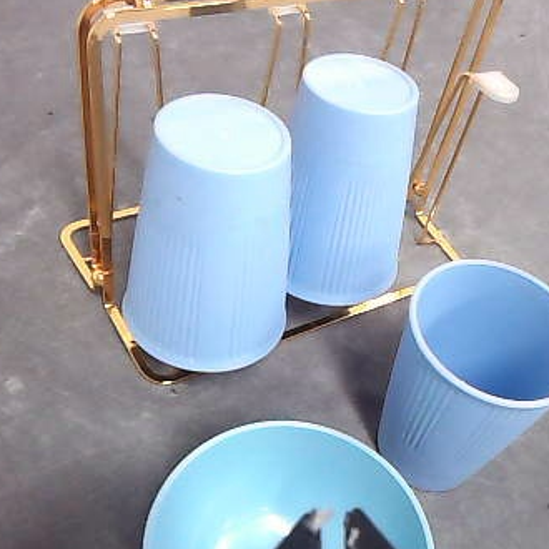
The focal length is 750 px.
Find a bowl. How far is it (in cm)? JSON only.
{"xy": [238, 494], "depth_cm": 35.1}
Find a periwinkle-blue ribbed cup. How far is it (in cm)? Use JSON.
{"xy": [356, 105], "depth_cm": 34.5}
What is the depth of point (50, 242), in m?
0.453
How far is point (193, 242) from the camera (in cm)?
31.6
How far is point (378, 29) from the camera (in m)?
0.683
